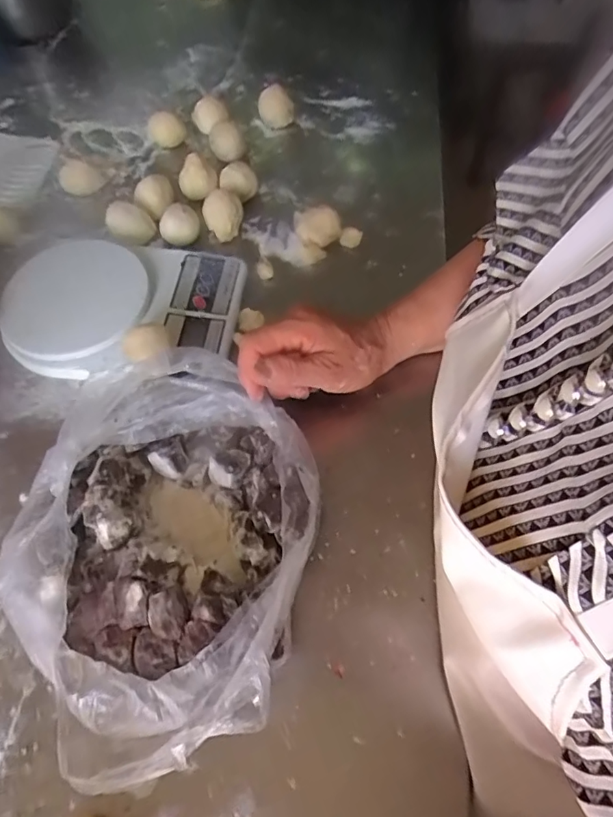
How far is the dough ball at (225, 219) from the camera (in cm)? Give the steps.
Opposite edges: (222, 189), (222, 243)
True size ≈ 5.7 cm
Size in the image = 243 - 189 = 54 px
Focal length ≈ 510 px
Distance = focal length × true size / size in the image = 510 × 5.7 / 54 = 53.8 cm
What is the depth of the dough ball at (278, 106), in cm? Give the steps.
Opposite edges: (276, 83), (276, 129)
True size ≈ 5.6 cm
Size in the image = 129 - 83 = 46 px
Distance = focal length × true size / size in the image = 510 × 5.6 / 46 = 62.1 cm
